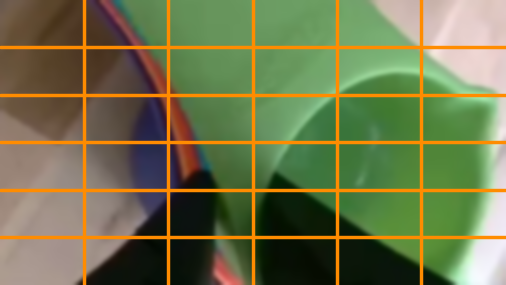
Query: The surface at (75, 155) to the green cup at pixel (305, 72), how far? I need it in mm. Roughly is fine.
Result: 105 millimeters.
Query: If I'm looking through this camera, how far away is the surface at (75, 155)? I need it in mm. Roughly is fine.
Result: 169 millimeters.
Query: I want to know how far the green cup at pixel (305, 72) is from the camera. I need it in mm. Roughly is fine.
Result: 96 millimeters.
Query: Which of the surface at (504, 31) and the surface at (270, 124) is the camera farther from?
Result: The surface at (504, 31).
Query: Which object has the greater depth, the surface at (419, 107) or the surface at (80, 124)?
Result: The surface at (80, 124).
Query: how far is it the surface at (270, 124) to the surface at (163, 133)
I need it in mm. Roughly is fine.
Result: 44 millimeters.
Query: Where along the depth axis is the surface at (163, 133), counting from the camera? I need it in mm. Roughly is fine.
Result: 129 millimeters.
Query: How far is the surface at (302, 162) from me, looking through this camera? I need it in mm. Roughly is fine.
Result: 125 millimeters.
